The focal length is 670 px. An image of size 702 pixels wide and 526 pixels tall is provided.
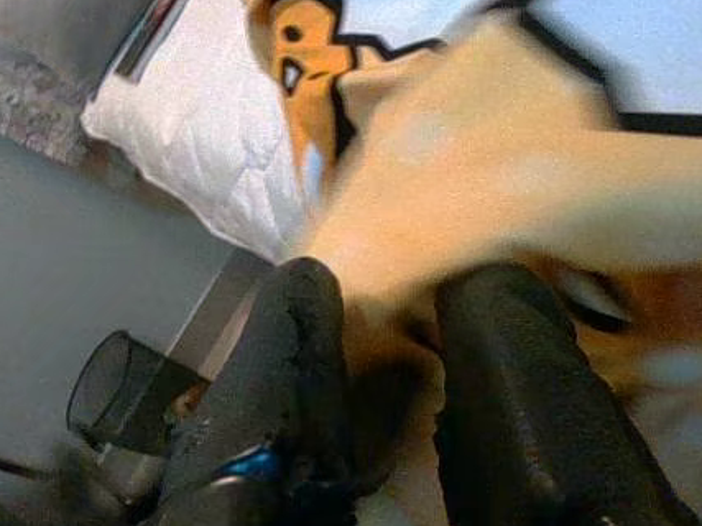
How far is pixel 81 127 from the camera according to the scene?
111.0 centimetres

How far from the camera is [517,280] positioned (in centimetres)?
8.1

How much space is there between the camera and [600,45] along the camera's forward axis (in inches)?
3.80

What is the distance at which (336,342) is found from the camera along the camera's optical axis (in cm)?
7.8

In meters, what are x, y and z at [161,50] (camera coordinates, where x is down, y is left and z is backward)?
(-0.281, 0.251, -0.862)

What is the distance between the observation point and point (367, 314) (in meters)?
0.096

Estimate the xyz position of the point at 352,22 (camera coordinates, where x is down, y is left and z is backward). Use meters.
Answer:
(-0.104, 0.000, -0.283)

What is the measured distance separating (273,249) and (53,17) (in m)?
0.709

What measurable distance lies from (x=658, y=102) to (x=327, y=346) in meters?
0.054

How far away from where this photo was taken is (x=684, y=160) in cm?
8.2

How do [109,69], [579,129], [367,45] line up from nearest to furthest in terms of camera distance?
[579,129], [367,45], [109,69]

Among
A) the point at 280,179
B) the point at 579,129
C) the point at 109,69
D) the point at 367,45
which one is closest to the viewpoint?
the point at 579,129

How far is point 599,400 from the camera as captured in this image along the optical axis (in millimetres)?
65

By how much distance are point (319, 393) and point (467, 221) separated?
35 millimetres

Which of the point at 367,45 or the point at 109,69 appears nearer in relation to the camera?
the point at 367,45

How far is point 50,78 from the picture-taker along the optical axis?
107.1cm

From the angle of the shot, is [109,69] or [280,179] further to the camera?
[109,69]

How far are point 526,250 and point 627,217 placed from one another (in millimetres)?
13

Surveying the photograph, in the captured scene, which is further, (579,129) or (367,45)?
(367,45)

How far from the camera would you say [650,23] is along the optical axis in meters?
0.093

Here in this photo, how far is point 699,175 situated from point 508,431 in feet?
0.143

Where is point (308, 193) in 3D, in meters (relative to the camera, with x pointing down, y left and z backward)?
(-0.032, 0.020, -0.300)
